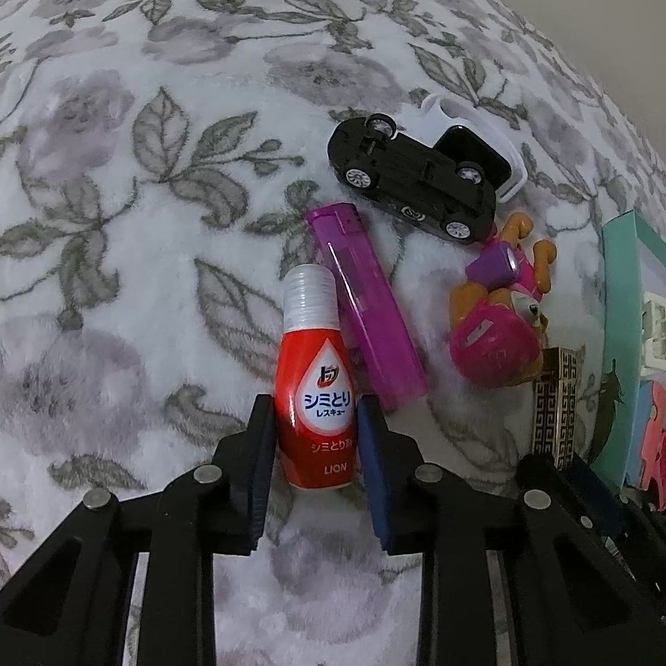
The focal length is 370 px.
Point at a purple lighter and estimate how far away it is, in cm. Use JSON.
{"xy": [367, 308], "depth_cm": 13.2}
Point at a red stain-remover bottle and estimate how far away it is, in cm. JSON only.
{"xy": [311, 356], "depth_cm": 11.5}
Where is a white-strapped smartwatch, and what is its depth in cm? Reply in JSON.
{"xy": [468, 142], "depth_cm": 14.1}
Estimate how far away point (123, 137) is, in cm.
13.3
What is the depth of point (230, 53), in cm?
15.5
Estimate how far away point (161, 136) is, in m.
0.137
